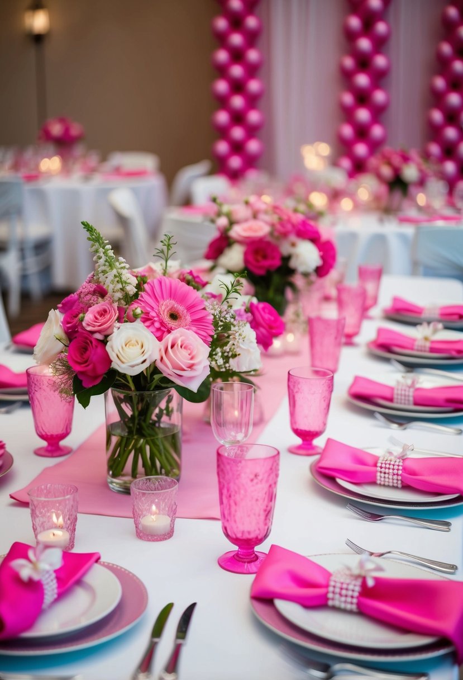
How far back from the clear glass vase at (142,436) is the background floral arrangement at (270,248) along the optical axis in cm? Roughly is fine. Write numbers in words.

Seventy-one centimetres.

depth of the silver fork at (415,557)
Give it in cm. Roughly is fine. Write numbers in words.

One hundred fifty-six centimetres.

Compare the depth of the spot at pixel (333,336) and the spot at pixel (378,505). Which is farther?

The spot at pixel (333,336).

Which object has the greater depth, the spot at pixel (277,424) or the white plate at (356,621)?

The spot at pixel (277,424).

